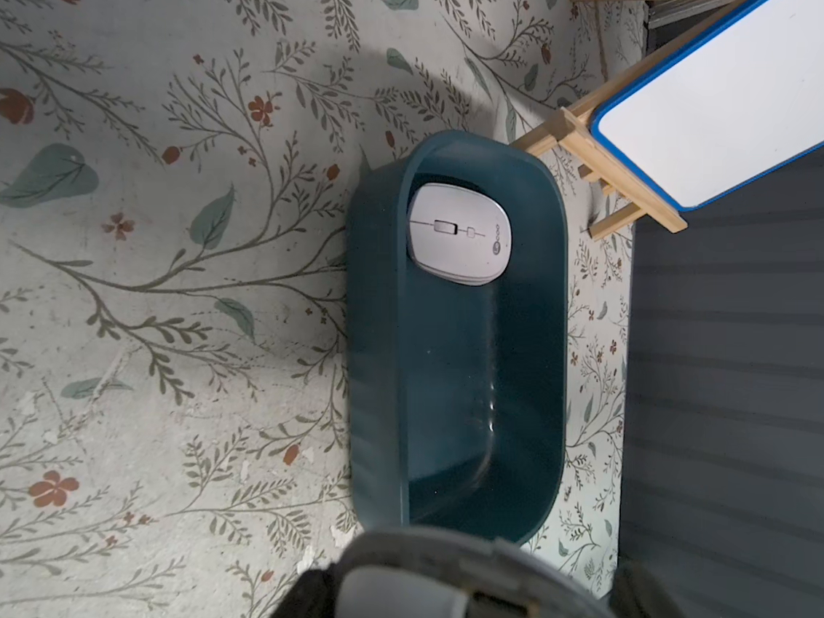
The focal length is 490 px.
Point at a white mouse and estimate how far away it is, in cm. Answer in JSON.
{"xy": [458, 223], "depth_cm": 31.4}
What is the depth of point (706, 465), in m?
0.610
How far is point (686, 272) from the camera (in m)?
0.639
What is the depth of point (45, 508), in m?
0.191
